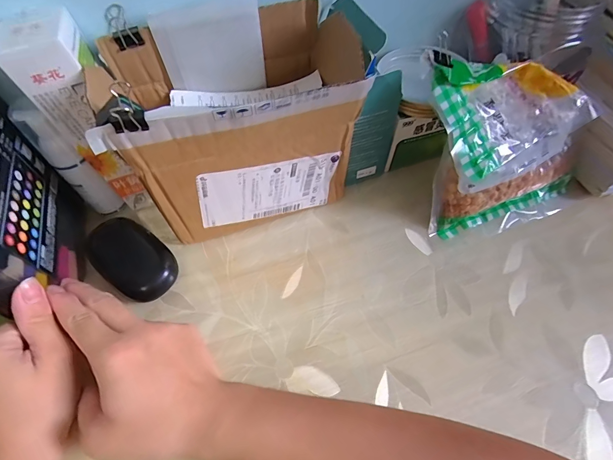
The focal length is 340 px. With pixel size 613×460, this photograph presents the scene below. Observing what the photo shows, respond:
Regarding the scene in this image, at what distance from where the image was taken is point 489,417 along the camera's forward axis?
257 millimetres

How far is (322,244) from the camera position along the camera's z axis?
0.337 m

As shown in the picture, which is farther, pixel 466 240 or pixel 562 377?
pixel 466 240

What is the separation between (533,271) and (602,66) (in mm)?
220

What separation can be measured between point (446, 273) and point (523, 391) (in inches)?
4.22

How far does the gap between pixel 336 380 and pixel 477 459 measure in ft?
0.359

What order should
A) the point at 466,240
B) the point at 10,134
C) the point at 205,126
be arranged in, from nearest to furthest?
1. the point at 205,126
2. the point at 10,134
3. the point at 466,240

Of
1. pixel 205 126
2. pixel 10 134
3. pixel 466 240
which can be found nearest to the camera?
pixel 205 126

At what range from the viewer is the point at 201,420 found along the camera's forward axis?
0.213 meters

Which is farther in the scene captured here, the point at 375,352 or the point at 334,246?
the point at 334,246

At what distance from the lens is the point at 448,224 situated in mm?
335

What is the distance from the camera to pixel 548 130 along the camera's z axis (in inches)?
12.28

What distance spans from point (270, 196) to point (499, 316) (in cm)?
23.0

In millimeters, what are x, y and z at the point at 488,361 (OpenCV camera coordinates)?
(149, 108, 279)

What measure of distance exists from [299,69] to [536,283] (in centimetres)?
29.9

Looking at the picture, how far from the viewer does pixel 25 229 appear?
249 millimetres

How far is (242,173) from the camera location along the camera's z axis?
0.277 meters

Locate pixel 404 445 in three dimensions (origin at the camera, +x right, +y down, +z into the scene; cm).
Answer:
(5.8, 12.7, 19.9)

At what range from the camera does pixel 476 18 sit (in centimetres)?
33.4

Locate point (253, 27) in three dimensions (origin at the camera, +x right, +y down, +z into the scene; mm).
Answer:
(-43, -165, 274)

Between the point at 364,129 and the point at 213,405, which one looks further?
the point at 364,129

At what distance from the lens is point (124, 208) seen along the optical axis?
0.356 metres

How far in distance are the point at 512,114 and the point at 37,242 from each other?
40.4 centimetres
